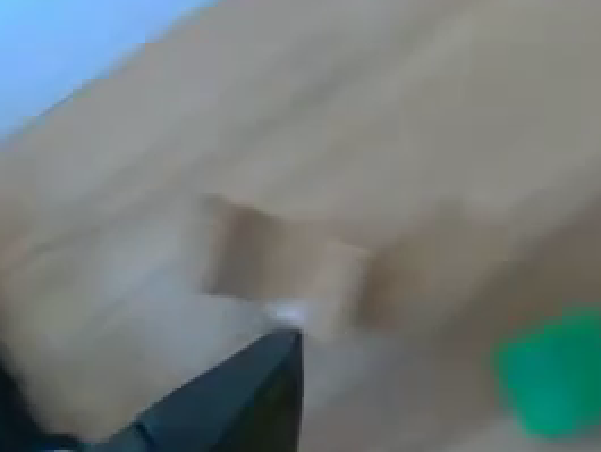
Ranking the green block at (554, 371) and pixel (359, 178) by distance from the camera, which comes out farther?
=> Pixel (359, 178) is more distant.
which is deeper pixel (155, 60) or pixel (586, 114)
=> I'd go with pixel (155, 60).
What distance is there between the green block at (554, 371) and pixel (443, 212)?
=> About 0.063 m, straight-line.
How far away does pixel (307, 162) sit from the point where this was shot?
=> 0.258 m from the camera.
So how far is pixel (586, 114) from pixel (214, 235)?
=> Estimated: 0.127 m.
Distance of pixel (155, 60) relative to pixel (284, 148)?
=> Best guess: 0.059 m.
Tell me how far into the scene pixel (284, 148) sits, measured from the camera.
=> Looks like 0.261 m.
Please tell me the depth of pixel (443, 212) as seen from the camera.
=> 0.243 m, roughly.
